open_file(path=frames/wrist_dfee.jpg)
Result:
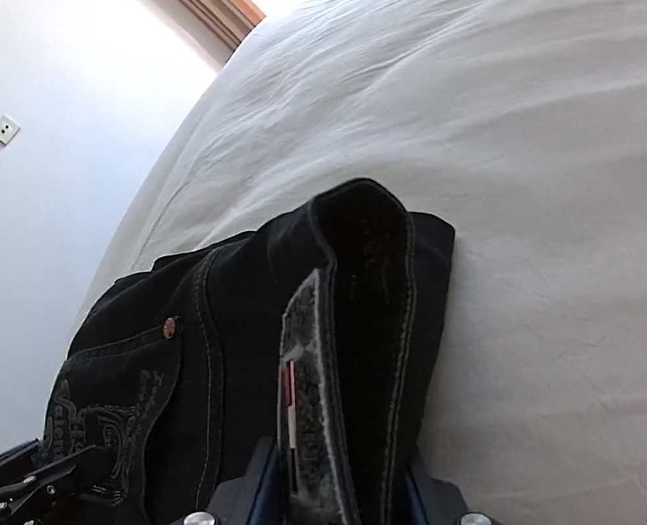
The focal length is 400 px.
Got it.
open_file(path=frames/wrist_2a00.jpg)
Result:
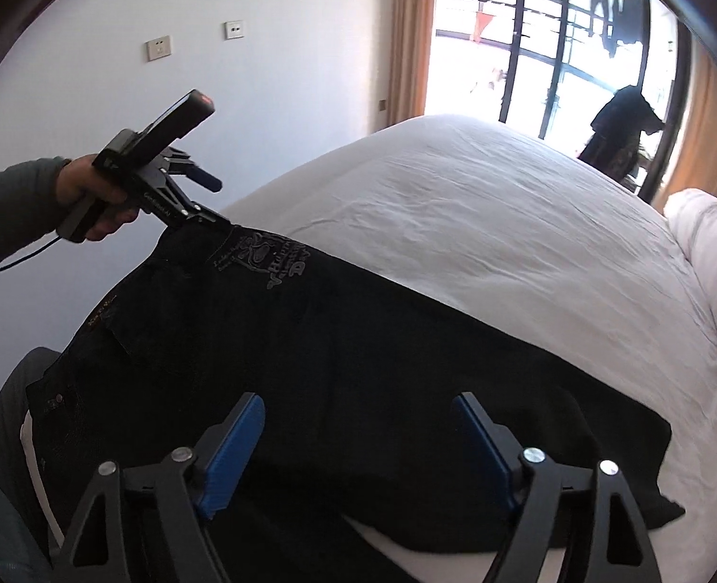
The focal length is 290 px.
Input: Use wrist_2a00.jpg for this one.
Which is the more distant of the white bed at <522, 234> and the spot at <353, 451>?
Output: white bed at <522, 234>
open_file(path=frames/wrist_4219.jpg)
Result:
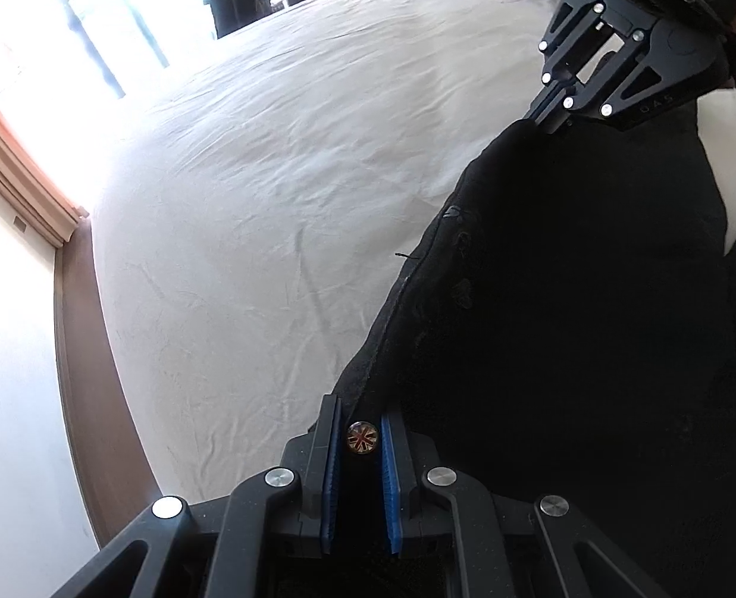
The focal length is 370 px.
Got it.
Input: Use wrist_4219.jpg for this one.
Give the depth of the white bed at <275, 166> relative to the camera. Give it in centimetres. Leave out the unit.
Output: 33.3
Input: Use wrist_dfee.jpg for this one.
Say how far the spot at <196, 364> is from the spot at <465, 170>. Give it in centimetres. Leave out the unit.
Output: 16.4
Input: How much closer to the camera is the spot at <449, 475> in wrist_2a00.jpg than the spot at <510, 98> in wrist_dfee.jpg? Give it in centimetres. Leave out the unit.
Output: 3.8
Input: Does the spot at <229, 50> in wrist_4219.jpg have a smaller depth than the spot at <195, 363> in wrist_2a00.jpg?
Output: No.
